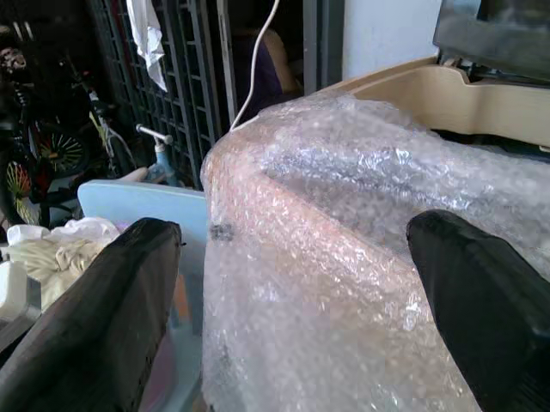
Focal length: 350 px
[request] The surface at 278,125 — depth? I need it in centimetres.
[reply] 32.7 centimetres
[request] depth check: the surface at 489,192 beyond the surface at 333,126?
[reply] No
[request] Please tell me the depth of the surface at 528,281 as seen from the camera. I need it in centimetres.
[reply] 6.3 centimetres
[request] What's the as-the-crow-flies distance from the surface at 528,281 to the surface at 489,192? I need it in centimetres.
[reply] 14.2 centimetres
